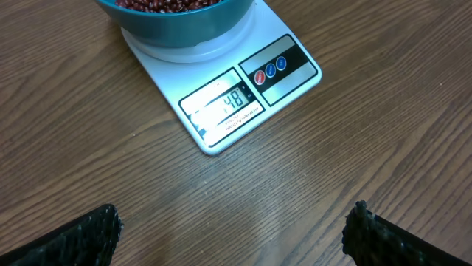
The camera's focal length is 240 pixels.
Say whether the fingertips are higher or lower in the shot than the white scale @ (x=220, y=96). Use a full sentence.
The fingertips are lower in the shot.
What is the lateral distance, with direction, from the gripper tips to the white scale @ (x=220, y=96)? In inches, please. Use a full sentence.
Seen from the wrist camera, the white scale @ (x=220, y=96) is offset from the fingertips by 0.6 in left.
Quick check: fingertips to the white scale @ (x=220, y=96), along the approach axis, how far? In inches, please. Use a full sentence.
Ignoring sideways offset, the white scale @ (x=220, y=96) is ahead of the fingertips along the gripper's axis by 6.3 in.
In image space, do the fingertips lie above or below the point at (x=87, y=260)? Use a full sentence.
The fingertips appear above the point at (x=87, y=260) in the frame.
